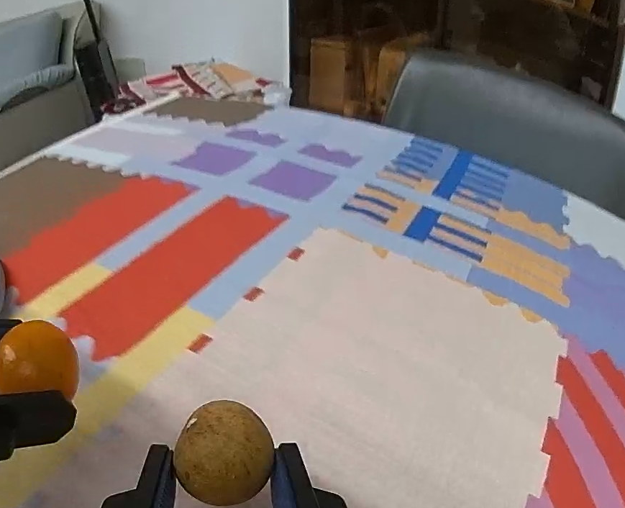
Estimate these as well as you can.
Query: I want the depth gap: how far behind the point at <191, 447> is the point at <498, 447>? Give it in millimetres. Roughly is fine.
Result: Around 92 millimeters
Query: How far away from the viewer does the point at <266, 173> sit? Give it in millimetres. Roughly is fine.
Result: Around 407 millimeters
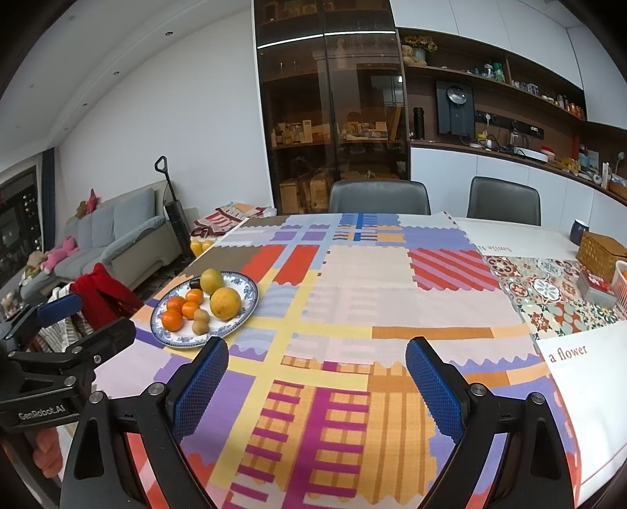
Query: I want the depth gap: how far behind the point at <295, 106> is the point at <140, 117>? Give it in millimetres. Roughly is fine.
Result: Around 305 millimeters
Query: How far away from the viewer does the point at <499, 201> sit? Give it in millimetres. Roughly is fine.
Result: Around 787 millimeters
